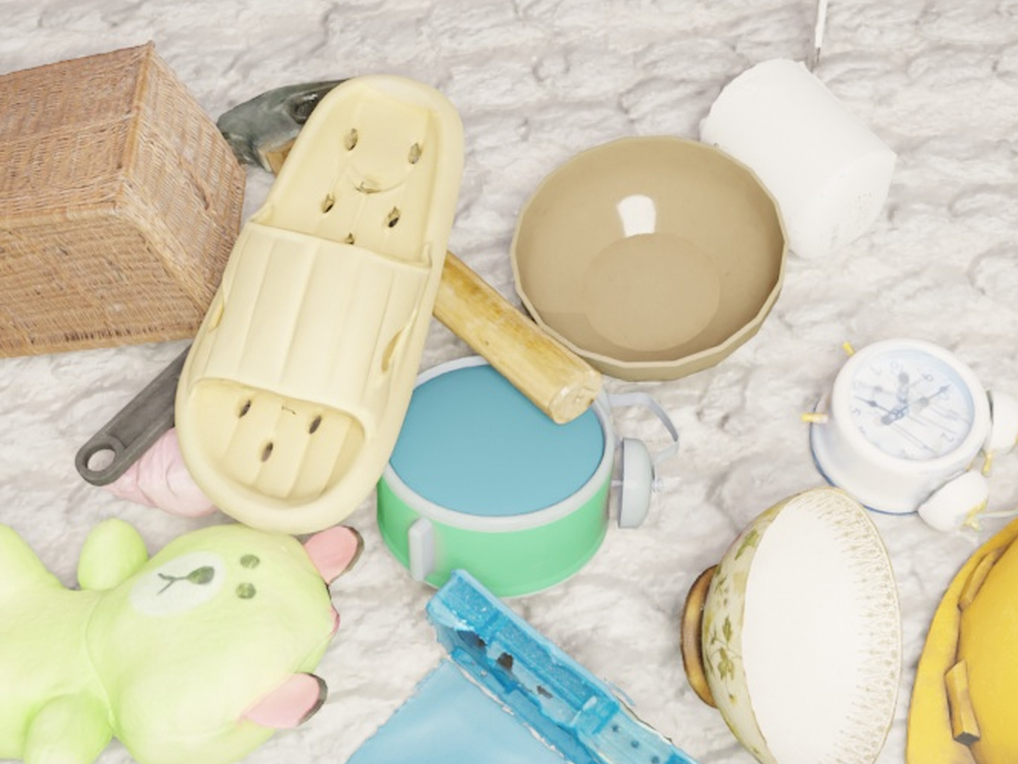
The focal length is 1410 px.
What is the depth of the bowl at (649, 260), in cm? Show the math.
Endpoints: (510, 255), (785, 255)
True size: about 15.5 cm
Size in pixels = 785 - 510 = 275 px
Depth = focal length * true size / size in pixels = 1410 * 15.5 / 275 = 79.5 cm
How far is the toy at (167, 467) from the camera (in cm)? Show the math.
Endpoints: (153, 444), (216, 513)
True size: about 4.9 cm
Size in pixels = sqrt((216 - 153)^2 + (513 - 444)^2) = 93 px
Depth = focal length * true size / size in pixels = 1410 * 4.9 / 93 = 74.3 cm
